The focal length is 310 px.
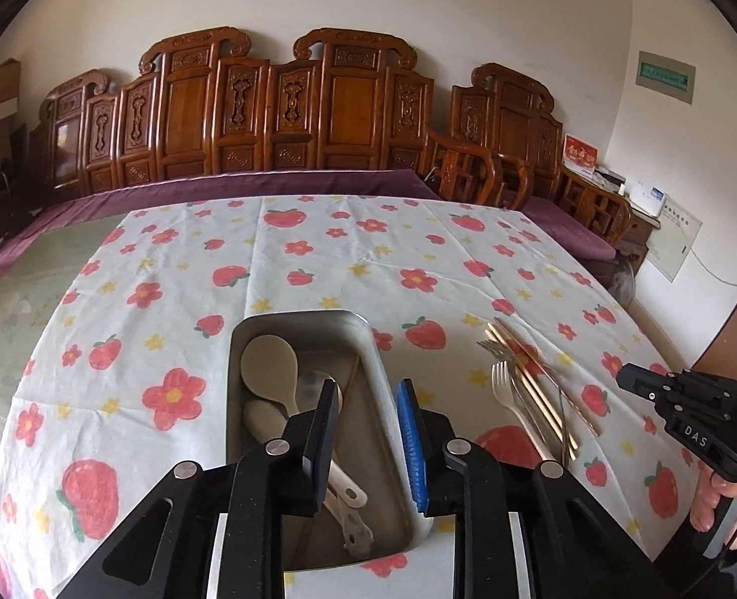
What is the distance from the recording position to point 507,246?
0.574 m

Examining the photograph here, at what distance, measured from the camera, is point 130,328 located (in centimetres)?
29.1

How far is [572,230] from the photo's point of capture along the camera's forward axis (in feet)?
3.322

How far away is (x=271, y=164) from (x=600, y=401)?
128.5 centimetres

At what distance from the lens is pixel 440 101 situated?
3.871 feet

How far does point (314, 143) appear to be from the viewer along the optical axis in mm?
1129

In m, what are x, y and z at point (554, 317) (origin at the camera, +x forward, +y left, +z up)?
(0.412, -0.285, -0.025)

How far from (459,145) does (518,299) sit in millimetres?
731

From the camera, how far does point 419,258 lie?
48.1 cm

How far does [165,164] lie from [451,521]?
1.445m

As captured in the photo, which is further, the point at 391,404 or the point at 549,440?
the point at 549,440

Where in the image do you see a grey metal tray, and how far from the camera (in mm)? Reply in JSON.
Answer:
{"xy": [370, 344], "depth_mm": 268}

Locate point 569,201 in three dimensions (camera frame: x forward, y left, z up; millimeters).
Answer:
(1310, -1051, 527)

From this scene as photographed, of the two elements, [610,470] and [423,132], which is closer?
[610,470]

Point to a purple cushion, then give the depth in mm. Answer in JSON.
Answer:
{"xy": [269, 181], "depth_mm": 1004}

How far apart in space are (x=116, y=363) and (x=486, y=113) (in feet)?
5.201

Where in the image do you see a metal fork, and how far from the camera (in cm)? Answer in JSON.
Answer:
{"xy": [492, 349], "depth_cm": 33.0}

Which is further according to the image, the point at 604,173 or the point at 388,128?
the point at 604,173

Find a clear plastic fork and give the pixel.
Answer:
(502,377)

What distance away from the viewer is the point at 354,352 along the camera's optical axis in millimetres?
303

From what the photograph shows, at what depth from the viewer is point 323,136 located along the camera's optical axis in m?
1.123
